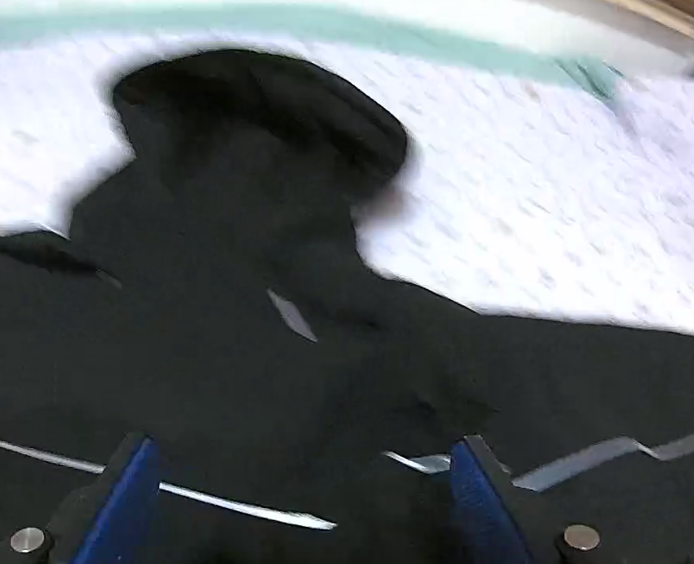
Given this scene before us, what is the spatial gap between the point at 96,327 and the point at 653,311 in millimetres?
490

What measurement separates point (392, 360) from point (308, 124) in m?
0.234

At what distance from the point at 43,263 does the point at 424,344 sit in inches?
12.15

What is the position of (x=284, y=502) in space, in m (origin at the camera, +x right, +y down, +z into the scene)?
(-0.034, 0.123, 0.248)

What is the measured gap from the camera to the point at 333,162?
0.426 metres

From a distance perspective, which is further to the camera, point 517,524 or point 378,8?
point 378,8

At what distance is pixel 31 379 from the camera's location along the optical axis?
0.892 feet

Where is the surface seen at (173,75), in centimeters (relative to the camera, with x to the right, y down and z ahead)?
(-15.7, -19.5, 39.8)

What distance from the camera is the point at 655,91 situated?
617 mm

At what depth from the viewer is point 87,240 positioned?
14.09 inches

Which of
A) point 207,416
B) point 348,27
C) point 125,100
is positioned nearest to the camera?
point 207,416

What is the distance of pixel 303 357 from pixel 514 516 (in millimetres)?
247

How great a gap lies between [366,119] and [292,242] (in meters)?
0.135

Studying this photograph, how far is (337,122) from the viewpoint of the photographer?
42.1 cm

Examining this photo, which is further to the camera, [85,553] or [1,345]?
[1,345]

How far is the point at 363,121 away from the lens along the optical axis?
41.4cm

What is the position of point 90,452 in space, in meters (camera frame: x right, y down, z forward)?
(-0.154, 0.101, 0.247)

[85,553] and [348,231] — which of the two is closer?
[85,553]

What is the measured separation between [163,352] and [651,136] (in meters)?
0.706

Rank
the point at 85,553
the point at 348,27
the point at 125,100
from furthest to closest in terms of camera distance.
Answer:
the point at 348,27 → the point at 125,100 → the point at 85,553

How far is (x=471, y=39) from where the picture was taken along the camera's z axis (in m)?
0.761

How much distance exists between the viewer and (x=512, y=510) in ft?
0.271

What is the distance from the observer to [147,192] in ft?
1.263
